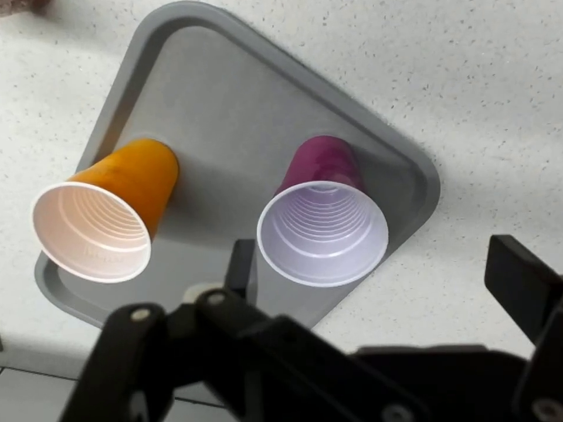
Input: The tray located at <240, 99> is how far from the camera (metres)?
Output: 0.377
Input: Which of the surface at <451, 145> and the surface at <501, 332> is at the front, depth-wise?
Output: surface at <451, 145>
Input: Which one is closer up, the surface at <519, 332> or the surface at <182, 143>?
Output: surface at <182, 143>
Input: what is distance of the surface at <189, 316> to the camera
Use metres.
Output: 0.116
